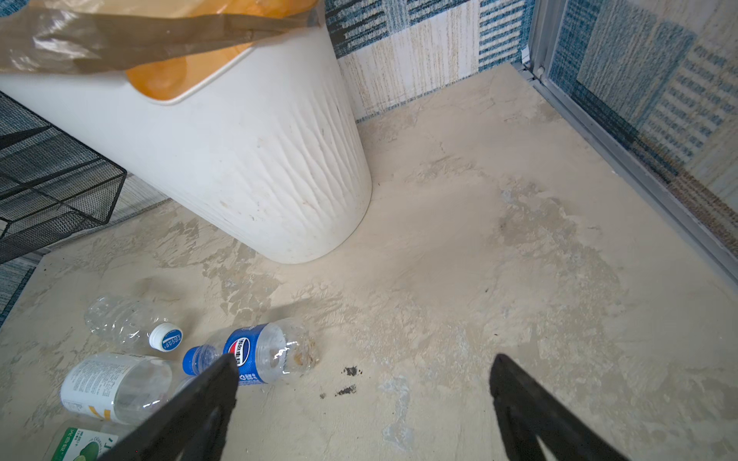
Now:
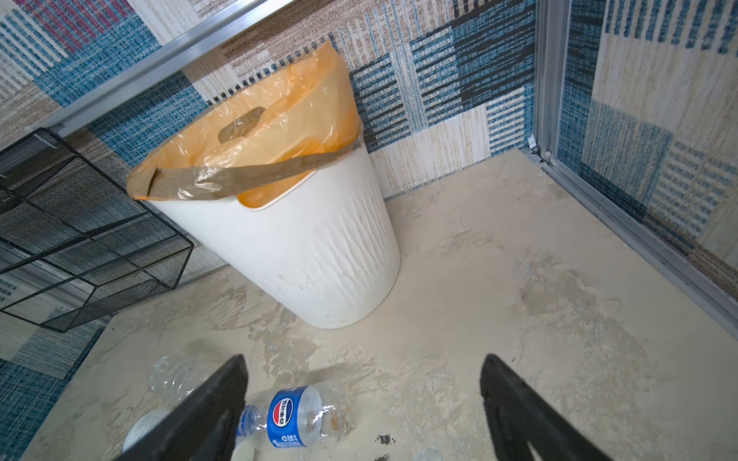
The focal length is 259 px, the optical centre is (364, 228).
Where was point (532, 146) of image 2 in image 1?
[524, 61]
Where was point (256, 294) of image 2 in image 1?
[209, 229]
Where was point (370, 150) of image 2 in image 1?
[338, 54]
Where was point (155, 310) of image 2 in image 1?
[94, 248]
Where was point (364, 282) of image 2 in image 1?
[329, 211]
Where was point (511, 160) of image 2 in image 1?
[501, 76]
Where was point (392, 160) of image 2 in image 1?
[365, 70]
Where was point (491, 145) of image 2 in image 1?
[480, 57]
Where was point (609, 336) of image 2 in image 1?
[585, 265]
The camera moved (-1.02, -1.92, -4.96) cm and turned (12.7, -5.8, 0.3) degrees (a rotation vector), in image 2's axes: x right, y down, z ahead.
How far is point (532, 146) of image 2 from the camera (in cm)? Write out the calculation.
In image 1: (524, 61)
Lens distortion: small, but non-square pixels can throw off triangulation
Estimated depth: about 53.1 cm
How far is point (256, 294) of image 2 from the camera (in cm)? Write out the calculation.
In image 1: (209, 229)
Lens distortion: small
With the camera's turn undone = (209, 229) rotated by (-12.7, 5.8, -0.3) degrees = (240, 287)
Shift in x = 240 - 256 = -16 px
Pixels from centre = 240 - 364 = -124 px
Depth = (focal length * move right - pixels from centre * move ahead) / shift = (259 * (-1.02) - (-124) * (-4.96)) / (-16) = (-264.18 - 615.04) / (-16) = -879.22 / (-16) = 55.0 cm
